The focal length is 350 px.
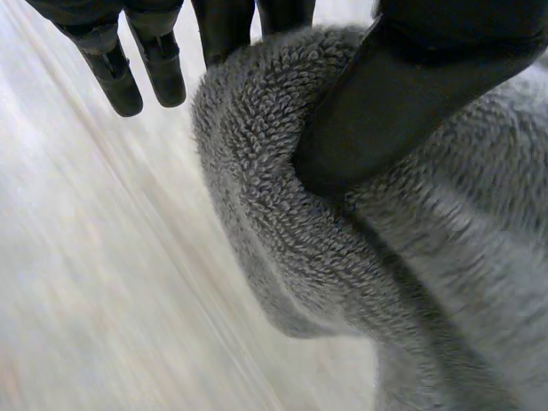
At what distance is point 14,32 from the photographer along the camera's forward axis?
0.601 metres

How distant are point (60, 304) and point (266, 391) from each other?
0.318m

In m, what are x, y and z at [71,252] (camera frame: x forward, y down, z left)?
(0.495, 0.067, 0.290)

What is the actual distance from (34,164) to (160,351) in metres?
0.338

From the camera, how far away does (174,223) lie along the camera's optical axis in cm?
57.3

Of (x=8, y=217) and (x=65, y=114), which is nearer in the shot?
(x=8, y=217)

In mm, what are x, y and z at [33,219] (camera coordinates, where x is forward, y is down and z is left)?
(493, 20, 343)

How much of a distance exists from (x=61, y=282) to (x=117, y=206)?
0.444 feet

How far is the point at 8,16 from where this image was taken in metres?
0.608

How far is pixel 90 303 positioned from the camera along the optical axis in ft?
1.574

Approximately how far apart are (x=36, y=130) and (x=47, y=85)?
0.305 feet

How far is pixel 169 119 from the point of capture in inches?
25.59

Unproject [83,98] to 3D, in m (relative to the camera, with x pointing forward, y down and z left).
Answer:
(0.599, -0.186, 0.330)

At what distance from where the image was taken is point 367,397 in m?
0.584

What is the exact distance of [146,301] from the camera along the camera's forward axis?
50.9 cm

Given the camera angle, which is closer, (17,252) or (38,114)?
(17,252)

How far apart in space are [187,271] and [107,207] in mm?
160

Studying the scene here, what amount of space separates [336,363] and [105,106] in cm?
59.6

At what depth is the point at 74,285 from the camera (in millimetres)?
481

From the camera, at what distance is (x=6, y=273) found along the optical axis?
456 millimetres
